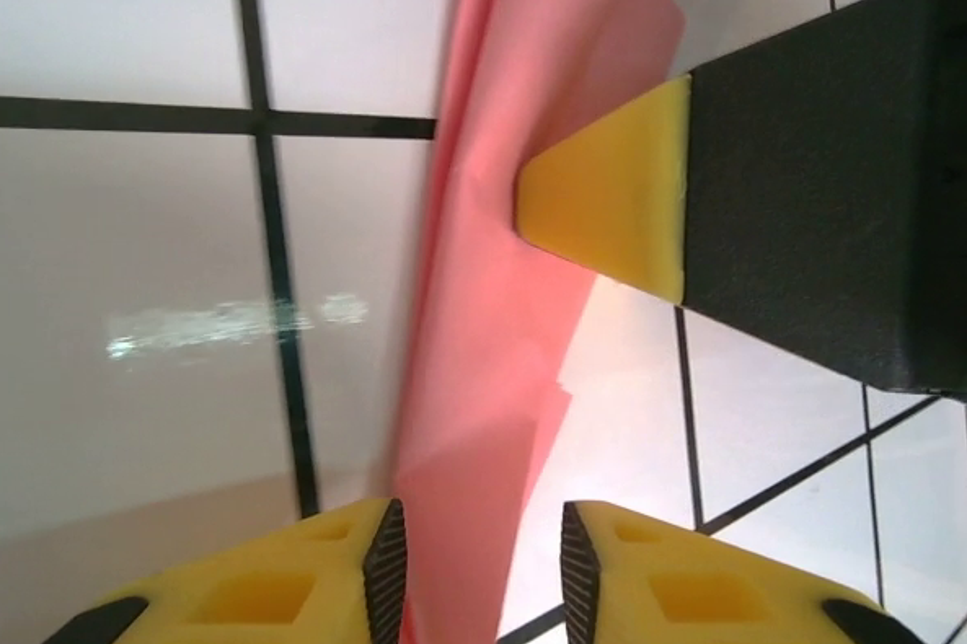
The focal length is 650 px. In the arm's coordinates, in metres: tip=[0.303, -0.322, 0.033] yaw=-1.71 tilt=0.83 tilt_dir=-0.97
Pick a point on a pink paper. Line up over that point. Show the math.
Pink paper: pixel (566, 33)
Going straight down, the gripper lands at: (403, 498)
Error right in the image ≈ 0.035 m
Error up in the image ≈ 0.091 m
Image right, in the arm's axes = (cos(yaw), sin(yaw)) = (cos(-1.71), sin(-1.71)) = (-0.139, -0.990)
Image up, in the arm's axes = (-sin(yaw), cos(yaw)) = (0.990, -0.139)
Move = error right * image right + error up * image up = 0.035 * (-0.139, -0.990) + 0.091 * (0.990, -0.139) = (0.085, -0.047) m
Goal = tip + move = (0.303, -0.322) + (0.085, -0.047) = (0.388, -0.369) m
Length of the move = sqrt(0.085^2 + (-0.047)^2) = 0.097 m
Lined up before the move (within 0.02 m)? 0.097 >= 0.02, so no
